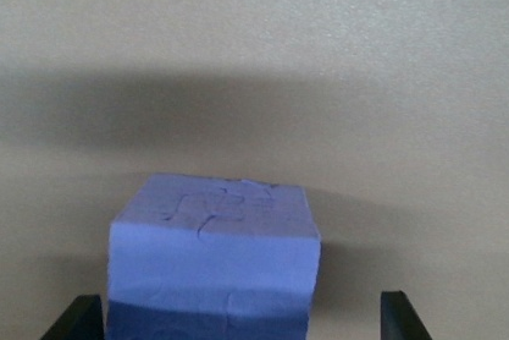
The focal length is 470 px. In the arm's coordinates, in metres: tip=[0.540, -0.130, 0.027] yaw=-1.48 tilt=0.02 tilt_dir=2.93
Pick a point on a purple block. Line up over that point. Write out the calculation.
Purple block: at (210, 274)
Spot straight below the gripper: (242, 300)
Offset right in the picture ≈ -0.007 m
Offset up in the picture ≈ 0.022 m
Picture right, in the arm's axes = (cos(yaw), sin(yaw)) = (cos(-1.48), sin(-1.48)) = (0.091, -0.996)
Picture up, in the arm's axes = (-sin(yaw), cos(yaw)) = (0.996, 0.091)
Move = offset right × picture right + offset up × picture up = -0.007 × (0.091, -0.996) + 0.022 × (0.996, 0.091) = (0.021, 0.009) m
Target = tip + move = (0.540, -0.130) + (0.021, 0.009) = (0.561, -0.121) m
Distance to move = √(0.021² + 0.009²) = 0.023 m
Lined up to begin with (within 0.02 m)? 0.023 ≥ 0.02, so no
